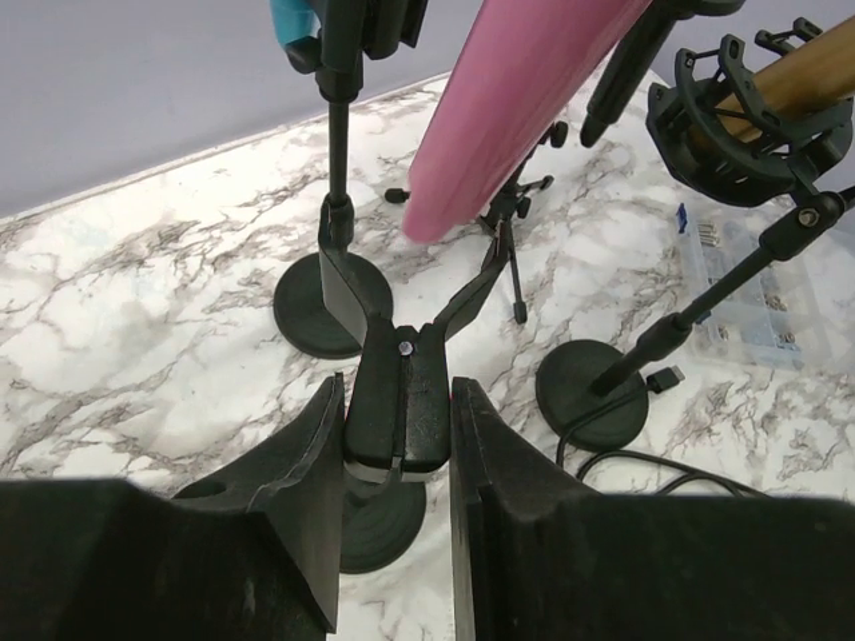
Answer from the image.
Prompt: Suppose someone mistakenly exchanged the positions of the gold microphone near (788, 80) and the stand clip near (398, 381). Would the gold microphone near (788, 80) end up on the left or right of the stand clip near (398, 381) from this camera's view?
A: right
B: left
Response: B

Prompt: To separate the gold microphone near (788, 80) from the gripper, is it good advice to move the gold microphone near (788, 80) toward the camera image's left?
A: yes
B: no
Response: B

Prompt: If the two objects were slid sideways until they lined up along the camera's line of sight, which would be blocked from view, the gold microphone near (788, 80) or the stand clip near (398, 381)?
A: the gold microphone
B: the stand clip
Response: A

